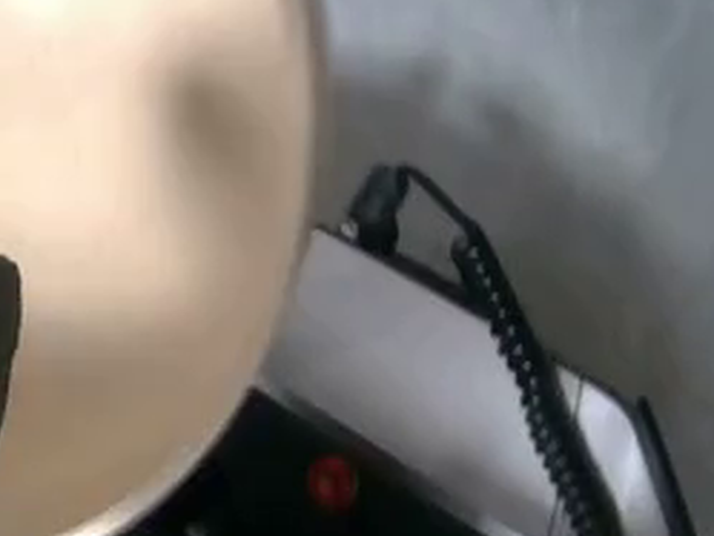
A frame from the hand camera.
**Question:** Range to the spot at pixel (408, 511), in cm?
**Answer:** 49.6 centimeters.

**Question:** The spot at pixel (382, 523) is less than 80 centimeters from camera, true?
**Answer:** Yes.

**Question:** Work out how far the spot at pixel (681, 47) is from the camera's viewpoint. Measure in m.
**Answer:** 0.670 meters.

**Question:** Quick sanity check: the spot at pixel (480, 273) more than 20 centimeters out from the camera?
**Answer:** Yes.

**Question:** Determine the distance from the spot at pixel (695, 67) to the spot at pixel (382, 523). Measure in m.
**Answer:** 0.388 meters.

